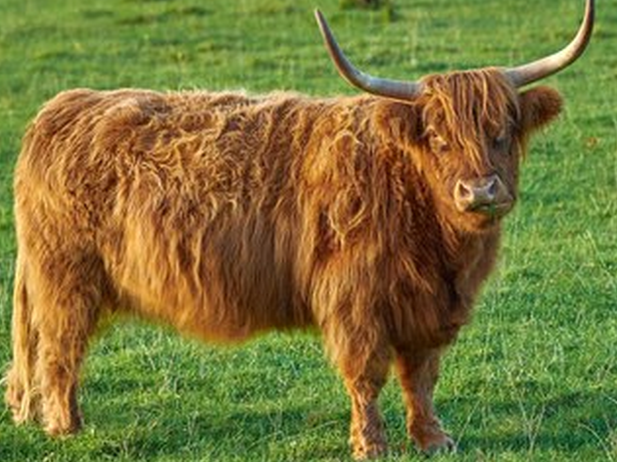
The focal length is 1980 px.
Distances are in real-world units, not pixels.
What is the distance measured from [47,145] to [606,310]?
8.71 ft

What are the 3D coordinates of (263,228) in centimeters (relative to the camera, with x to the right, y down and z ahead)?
(-16, -1, 710)

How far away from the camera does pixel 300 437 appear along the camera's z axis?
280 inches

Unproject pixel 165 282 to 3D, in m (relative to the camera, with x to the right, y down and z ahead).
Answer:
(-0.52, 0.19, 7.24)

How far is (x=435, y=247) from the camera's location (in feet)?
22.7

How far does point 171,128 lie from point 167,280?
1.94 ft

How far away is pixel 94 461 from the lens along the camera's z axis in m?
6.84

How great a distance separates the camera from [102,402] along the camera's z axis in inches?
305

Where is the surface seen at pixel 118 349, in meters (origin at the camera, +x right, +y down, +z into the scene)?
(-0.82, 0.51, 8.59)

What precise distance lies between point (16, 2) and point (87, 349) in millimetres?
12442

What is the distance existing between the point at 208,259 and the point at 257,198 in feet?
0.92

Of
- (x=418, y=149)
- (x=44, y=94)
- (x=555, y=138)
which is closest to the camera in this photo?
(x=418, y=149)

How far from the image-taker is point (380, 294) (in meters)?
6.88

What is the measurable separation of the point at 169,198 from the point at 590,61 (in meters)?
8.35

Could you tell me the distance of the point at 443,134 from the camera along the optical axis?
22.2 ft

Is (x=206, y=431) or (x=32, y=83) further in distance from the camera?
(x=32, y=83)

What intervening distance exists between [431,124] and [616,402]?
4.39 feet

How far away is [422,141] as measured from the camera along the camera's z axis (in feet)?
22.5

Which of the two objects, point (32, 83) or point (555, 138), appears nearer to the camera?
point (555, 138)

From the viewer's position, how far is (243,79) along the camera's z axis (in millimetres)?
14742

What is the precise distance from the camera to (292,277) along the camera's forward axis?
7093mm

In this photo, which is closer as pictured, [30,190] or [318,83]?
[30,190]

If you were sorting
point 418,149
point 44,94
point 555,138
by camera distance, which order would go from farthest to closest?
point 44,94
point 555,138
point 418,149
